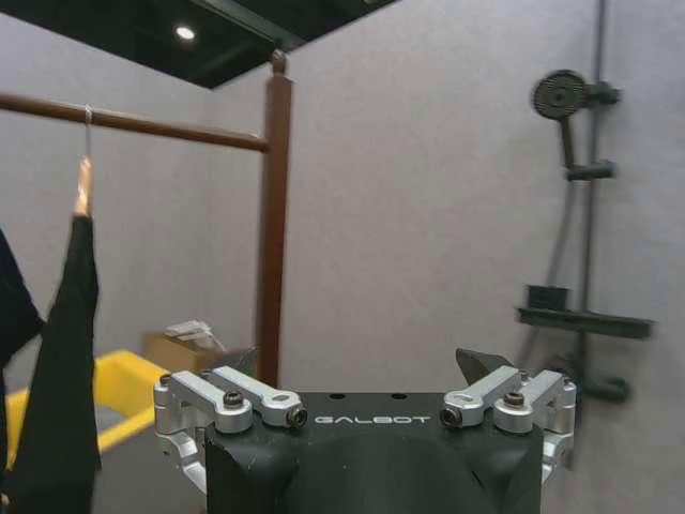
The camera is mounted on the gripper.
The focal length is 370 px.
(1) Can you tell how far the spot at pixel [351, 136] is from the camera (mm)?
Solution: 1392 mm
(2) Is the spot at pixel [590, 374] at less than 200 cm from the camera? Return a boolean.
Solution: true
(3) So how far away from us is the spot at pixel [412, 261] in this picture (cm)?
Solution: 120.2 cm
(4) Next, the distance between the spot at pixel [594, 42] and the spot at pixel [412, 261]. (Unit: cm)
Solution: 73.2 cm
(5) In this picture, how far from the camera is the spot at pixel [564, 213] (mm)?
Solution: 913 mm
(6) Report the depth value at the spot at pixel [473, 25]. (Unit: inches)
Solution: 43.1 in
